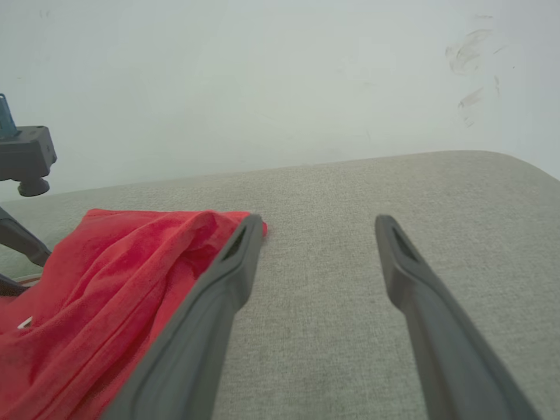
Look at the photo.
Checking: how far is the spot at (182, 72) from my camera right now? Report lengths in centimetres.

approximately 54 centimetres

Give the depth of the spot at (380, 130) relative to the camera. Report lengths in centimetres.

approximately 57 centimetres

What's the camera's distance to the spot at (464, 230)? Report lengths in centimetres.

approximately 24 centimetres

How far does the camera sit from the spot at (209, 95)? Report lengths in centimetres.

approximately 56 centimetres

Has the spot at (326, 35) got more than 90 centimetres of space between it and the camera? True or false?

false

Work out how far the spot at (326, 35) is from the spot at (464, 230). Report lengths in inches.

approximately 16 inches

